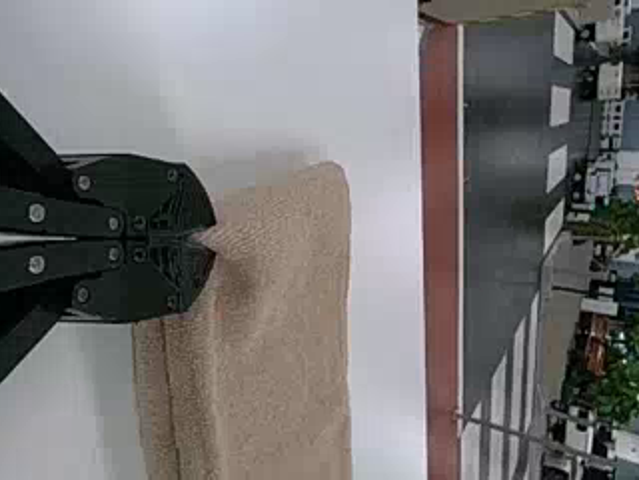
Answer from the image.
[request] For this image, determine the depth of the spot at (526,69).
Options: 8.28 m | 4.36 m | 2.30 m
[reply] 4.36 m
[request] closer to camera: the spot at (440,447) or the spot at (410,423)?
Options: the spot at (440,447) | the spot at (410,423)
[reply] the spot at (410,423)
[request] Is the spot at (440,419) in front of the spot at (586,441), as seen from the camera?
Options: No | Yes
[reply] Yes
